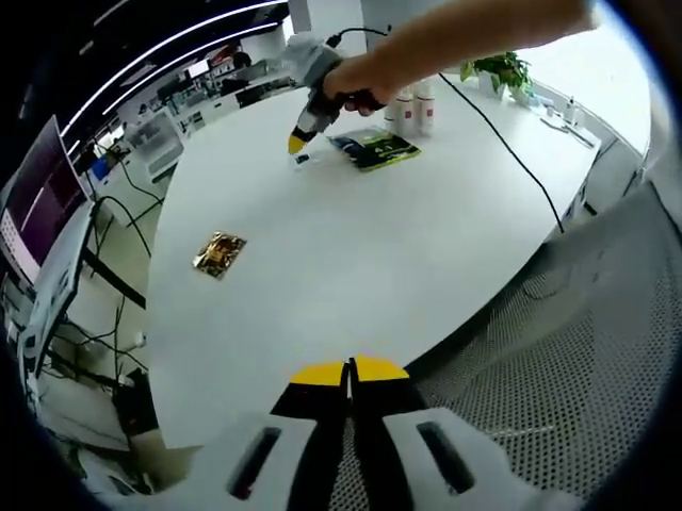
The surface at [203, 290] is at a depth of 23 cm.
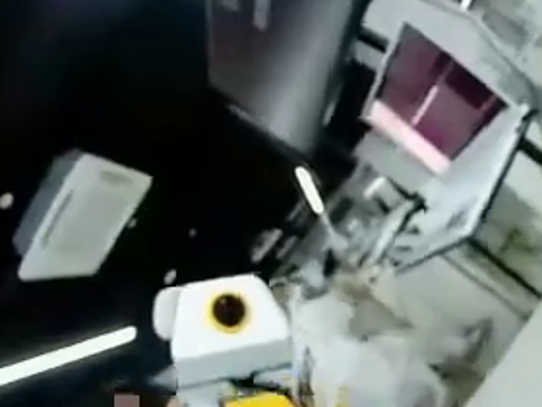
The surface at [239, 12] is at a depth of 78 cm.
